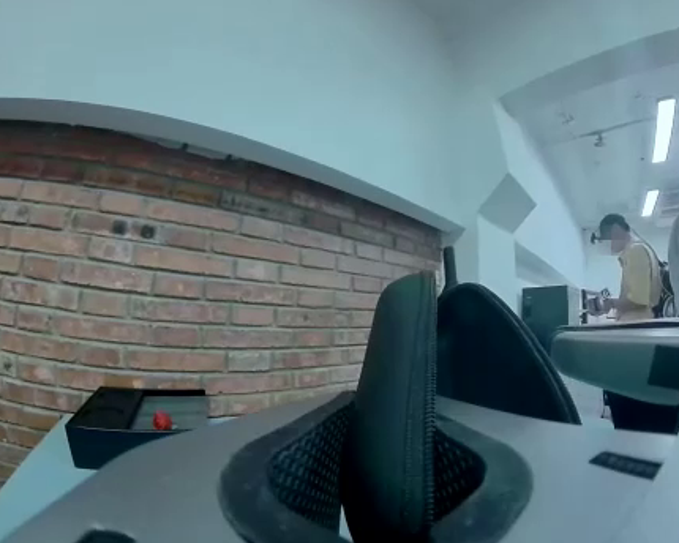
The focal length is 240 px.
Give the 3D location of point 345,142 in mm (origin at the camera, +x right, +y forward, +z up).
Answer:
(10, 639, 370)

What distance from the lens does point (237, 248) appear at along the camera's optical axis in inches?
23.98

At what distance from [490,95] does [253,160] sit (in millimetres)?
1182

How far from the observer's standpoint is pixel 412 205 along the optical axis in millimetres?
790

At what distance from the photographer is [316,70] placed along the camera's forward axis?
1.979 ft

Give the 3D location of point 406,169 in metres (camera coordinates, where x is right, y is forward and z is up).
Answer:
(0.227, 0.770, 0.357)

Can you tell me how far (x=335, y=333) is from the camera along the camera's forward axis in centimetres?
72.6

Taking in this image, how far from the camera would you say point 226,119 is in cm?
47.6

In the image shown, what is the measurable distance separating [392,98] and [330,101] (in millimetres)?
303

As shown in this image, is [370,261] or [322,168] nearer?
[322,168]

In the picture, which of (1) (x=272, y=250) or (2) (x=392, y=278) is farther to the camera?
(2) (x=392, y=278)

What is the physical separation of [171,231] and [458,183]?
3.537 ft

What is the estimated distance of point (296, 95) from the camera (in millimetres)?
566

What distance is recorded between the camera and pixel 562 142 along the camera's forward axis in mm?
1929

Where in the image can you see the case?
[400,390]

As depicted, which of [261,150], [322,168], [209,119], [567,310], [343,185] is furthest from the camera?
[567,310]

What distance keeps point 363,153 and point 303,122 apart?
0.20 meters

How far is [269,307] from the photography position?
63.6 centimetres
